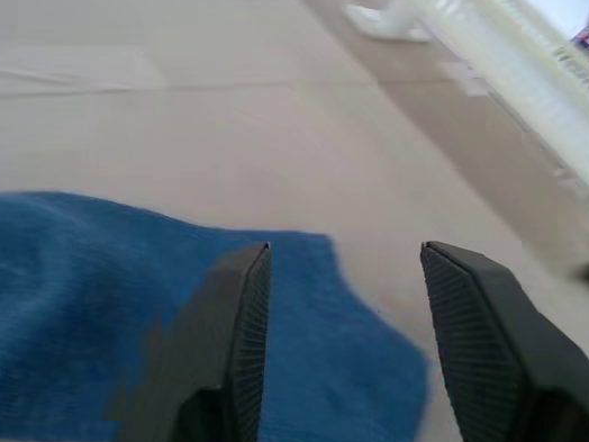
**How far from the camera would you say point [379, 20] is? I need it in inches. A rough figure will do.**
17 inches.

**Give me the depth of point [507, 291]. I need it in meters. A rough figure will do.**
0.07 meters.

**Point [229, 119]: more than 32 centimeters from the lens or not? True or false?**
False.

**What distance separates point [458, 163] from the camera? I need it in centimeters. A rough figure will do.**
34 centimeters.

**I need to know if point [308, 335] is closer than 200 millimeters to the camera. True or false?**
True.

